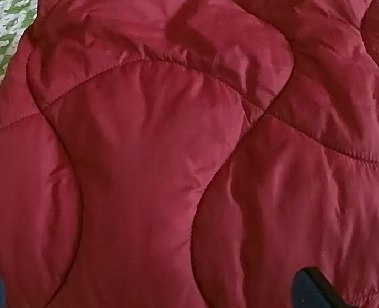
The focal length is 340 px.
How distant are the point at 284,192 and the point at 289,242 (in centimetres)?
2.6

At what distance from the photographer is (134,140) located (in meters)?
0.19

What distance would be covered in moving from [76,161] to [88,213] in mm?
33

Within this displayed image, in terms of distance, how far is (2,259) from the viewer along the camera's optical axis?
0.16 metres

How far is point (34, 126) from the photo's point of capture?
199 mm

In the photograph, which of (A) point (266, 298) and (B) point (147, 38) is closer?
(A) point (266, 298)

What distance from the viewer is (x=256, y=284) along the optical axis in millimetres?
157

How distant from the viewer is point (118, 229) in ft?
0.55

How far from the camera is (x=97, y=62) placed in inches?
8.42

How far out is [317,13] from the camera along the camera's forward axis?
0.24 m

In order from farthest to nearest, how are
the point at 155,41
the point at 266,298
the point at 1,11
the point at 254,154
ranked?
1. the point at 1,11
2. the point at 155,41
3. the point at 254,154
4. the point at 266,298

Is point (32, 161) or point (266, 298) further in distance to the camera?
point (32, 161)

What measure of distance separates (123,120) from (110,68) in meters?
0.04

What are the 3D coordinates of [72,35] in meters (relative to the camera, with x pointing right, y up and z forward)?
(-0.083, 0.087, 0.226)

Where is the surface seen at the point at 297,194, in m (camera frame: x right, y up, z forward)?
(0.056, -0.020, 0.169)

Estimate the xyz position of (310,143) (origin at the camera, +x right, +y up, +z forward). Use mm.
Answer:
(68, 6, 183)

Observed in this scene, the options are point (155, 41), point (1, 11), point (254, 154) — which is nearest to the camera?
point (254, 154)

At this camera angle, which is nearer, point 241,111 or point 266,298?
point 266,298

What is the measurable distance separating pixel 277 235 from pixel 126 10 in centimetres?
18.4

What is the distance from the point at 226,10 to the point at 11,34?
29.7 centimetres

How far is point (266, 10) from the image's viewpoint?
25.6cm

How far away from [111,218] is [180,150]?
0.05m

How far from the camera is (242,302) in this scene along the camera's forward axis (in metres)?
0.16
